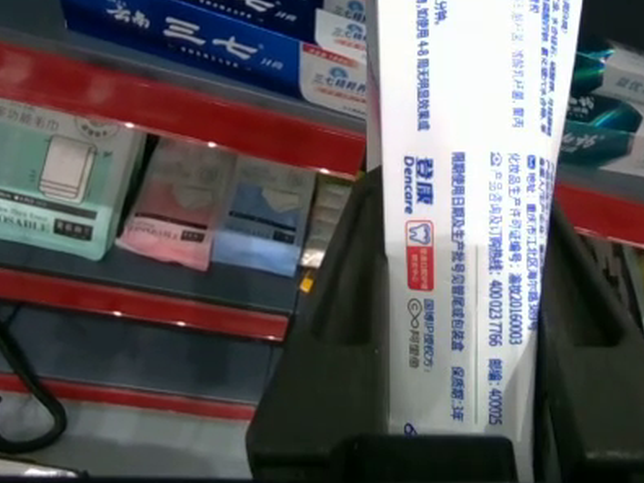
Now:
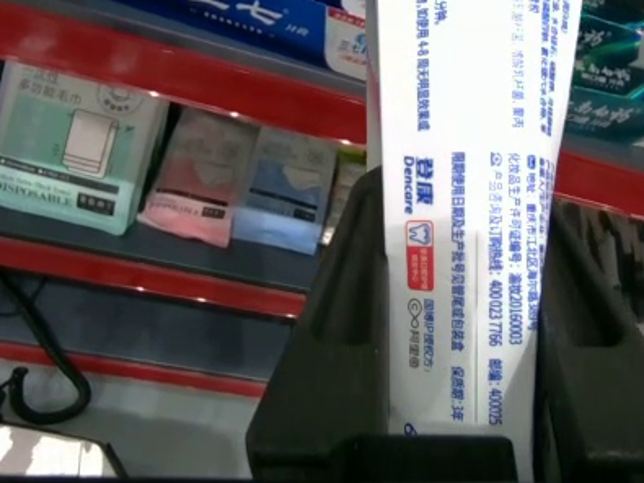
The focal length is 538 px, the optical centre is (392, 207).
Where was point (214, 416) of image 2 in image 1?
[194, 440]
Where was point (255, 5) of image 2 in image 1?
[230, 41]
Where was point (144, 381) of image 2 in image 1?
[122, 406]
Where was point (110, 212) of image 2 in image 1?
[87, 238]
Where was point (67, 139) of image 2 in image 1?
[44, 165]
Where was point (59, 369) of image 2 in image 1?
[34, 397]
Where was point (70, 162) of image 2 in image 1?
[47, 188]
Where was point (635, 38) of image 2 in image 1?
[598, 66]
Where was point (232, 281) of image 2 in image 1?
[211, 304]
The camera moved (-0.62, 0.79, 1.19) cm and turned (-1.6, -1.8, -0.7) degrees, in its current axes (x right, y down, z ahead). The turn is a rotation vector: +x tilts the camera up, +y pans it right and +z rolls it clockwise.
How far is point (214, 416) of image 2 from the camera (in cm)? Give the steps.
Same point in image 1: (194, 440)
Lens distortion: small
Without the rotation = (194, 440) rotated by (1.6, 1.8, 0.7) degrees = (212, 418)
Parallax in x = 212 - 214 = -2 px, too small to triangulate
Estimated depth ≈ 107.7 cm
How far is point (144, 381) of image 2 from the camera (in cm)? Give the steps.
Same point in image 1: (122, 406)
Lens distortion: small
Without the rotation = (122, 406) rotated by (1.6, 1.8, 0.7) degrees = (143, 383)
Parallax in y = 383 - 381 = 2 px, too small to triangulate
Estimated depth ≈ 107.5 cm
